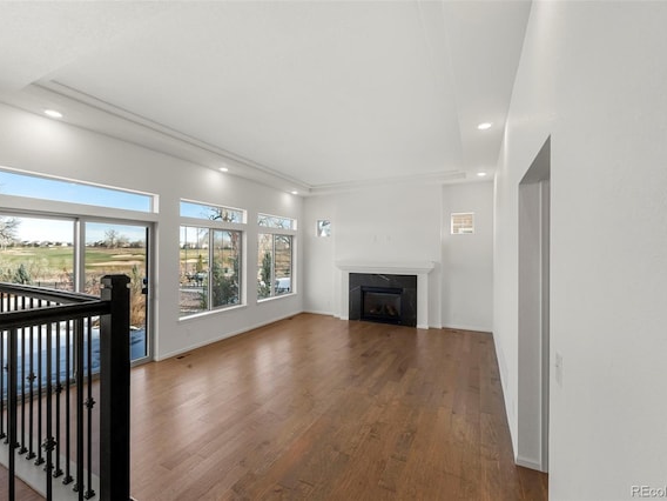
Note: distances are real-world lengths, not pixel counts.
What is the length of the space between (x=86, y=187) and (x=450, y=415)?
4704 mm

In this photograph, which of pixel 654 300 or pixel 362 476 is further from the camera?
pixel 362 476

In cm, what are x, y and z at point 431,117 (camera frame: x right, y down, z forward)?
(112, -152, 353)

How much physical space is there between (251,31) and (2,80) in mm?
2186

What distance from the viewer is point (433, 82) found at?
9.19 feet

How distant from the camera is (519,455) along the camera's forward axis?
2.28 meters

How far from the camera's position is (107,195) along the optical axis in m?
3.83

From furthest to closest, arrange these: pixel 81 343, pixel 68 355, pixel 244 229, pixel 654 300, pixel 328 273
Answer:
pixel 328 273, pixel 244 229, pixel 68 355, pixel 81 343, pixel 654 300

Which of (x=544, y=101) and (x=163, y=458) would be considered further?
(x=163, y=458)

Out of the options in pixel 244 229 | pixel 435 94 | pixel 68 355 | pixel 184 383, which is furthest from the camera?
pixel 244 229

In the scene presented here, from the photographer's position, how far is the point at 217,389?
3.43 m

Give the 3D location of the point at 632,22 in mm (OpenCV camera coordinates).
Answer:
(647, -492, 673)

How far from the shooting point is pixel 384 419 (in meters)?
2.88

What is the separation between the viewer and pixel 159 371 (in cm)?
397

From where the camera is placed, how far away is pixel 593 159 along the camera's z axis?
2.91 feet

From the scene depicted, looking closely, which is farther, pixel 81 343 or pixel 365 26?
pixel 365 26

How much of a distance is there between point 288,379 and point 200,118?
10.6 feet

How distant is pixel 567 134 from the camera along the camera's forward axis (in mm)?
1098

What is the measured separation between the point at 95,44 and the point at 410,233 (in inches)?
225

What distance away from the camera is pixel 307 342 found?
206 inches

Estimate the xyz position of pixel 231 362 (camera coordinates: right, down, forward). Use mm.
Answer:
(-1413, 1557, 4270)

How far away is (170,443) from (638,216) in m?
3.13

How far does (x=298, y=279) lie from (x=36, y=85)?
18.6 ft
